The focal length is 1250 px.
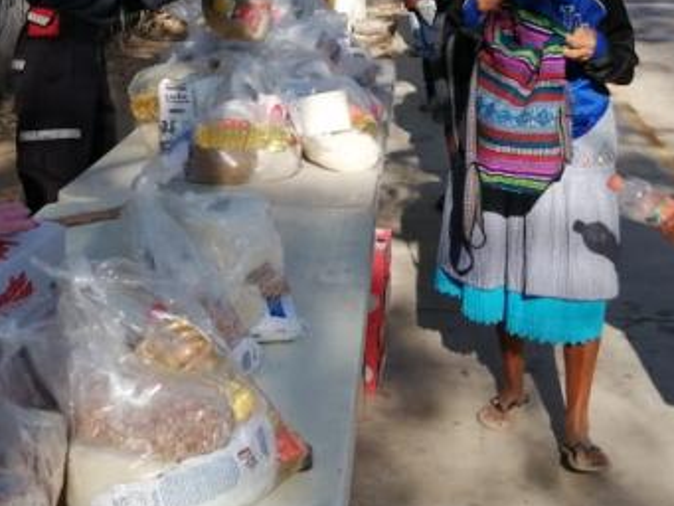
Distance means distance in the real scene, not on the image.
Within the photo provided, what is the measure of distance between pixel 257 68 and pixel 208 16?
0.48 m

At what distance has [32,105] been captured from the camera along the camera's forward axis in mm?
3995

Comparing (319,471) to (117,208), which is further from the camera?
(117,208)

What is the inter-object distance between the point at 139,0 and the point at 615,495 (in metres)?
2.06

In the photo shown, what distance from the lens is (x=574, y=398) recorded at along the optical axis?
3.89 meters

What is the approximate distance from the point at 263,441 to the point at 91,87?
7.79 ft

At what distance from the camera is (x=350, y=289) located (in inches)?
112

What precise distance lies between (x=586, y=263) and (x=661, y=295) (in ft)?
5.78

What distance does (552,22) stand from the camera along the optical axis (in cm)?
351

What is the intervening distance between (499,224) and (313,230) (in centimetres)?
74

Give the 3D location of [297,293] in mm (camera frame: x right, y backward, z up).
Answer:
(-90, -2811, -88)

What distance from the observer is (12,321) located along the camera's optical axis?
199cm

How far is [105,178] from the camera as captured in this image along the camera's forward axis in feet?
12.2

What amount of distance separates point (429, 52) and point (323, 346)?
6.41m

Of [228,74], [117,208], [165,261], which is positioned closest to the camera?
[165,261]

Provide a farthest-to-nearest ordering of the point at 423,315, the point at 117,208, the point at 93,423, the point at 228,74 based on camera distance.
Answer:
the point at 423,315, the point at 228,74, the point at 117,208, the point at 93,423

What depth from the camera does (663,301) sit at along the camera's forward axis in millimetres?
5286

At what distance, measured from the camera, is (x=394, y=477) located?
12.7 feet

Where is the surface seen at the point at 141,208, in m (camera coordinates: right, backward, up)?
(-0.41, -2.60, 0.09)

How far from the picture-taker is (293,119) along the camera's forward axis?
3.77 meters

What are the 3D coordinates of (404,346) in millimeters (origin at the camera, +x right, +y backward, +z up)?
(250, -4856, -350)

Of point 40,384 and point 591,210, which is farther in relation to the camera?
point 591,210

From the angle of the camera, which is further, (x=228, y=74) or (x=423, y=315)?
(x=423, y=315)
